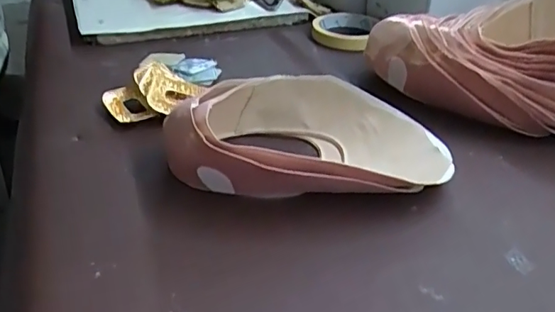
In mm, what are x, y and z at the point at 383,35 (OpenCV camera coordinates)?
(107, -122, 510)

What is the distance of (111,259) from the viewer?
32.3 cm

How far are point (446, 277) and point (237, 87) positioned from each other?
0.678 feet

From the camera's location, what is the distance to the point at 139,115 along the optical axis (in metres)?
0.46

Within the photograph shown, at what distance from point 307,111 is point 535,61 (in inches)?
7.49

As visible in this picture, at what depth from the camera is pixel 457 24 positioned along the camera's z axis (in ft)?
1.57

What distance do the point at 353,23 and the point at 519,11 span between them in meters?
0.25

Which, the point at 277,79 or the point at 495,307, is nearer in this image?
the point at 495,307

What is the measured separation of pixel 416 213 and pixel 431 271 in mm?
57

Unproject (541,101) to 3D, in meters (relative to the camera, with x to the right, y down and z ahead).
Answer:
(0.221, -0.045, 0.421)

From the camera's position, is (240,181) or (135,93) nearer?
(240,181)

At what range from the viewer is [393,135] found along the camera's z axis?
42.3 cm

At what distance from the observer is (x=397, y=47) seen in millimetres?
491

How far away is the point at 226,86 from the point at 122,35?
0.28 meters

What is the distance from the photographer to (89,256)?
0.32 metres

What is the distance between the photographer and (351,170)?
33.2 cm

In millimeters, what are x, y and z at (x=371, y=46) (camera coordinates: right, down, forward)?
(98, -115, 527)

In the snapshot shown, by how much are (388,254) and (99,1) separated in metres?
0.69

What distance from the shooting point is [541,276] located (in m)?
0.32

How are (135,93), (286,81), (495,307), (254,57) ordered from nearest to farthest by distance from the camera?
(495,307) < (286,81) < (135,93) < (254,57)

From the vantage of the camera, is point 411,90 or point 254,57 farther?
point 254,57

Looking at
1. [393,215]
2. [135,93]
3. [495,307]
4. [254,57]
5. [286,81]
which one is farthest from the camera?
[254,57]

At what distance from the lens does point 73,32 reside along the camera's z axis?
0.67 metres
